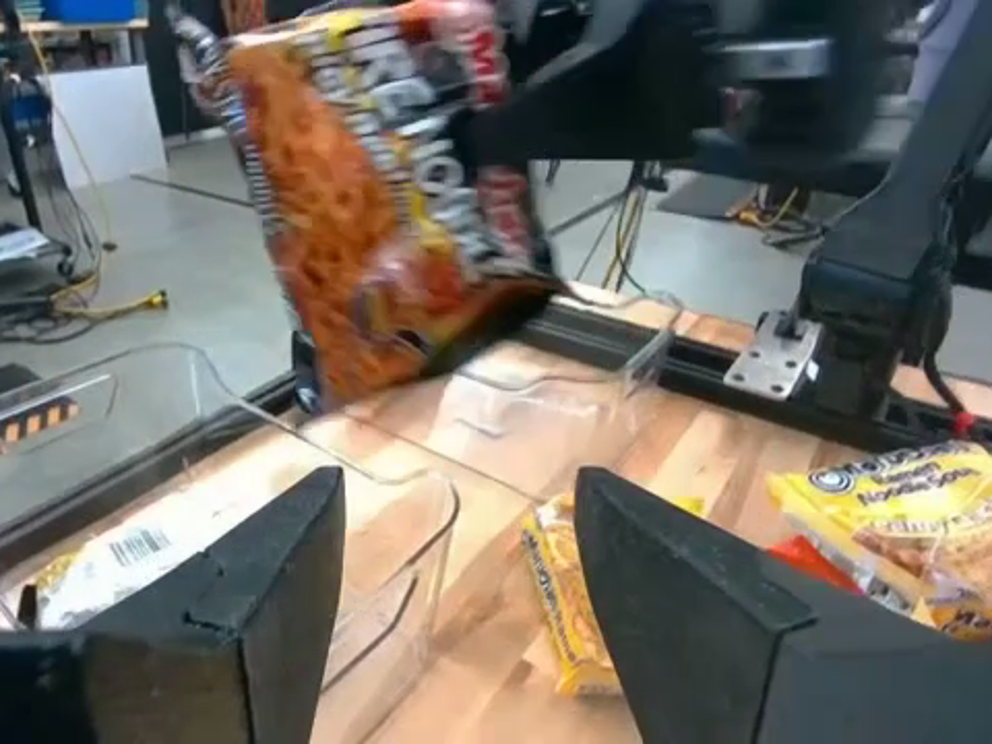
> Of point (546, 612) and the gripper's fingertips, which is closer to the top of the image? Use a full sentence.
The gripper's fingertips are closer to the top edge than point (546, 612).
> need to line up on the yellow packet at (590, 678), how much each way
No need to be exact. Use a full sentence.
Aiming the tool tip at the yellow packet at (590, 678) without moving forward requires 0.08 m to the right and 0.19 m down.
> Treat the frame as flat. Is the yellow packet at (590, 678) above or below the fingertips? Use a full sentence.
In the frame, the yellow packet at (590, 678) is below the fingertips.
